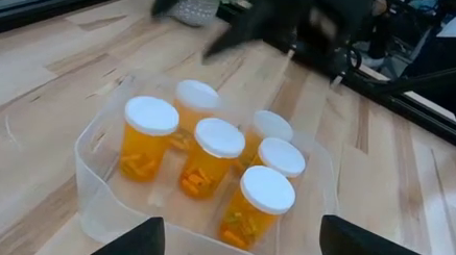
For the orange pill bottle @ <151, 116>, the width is 3.7 cm.
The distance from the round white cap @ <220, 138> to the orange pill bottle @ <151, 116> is 6.0 cm.
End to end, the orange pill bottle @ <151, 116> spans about 7.6 cm.
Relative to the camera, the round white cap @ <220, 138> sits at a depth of 28.4 cm.
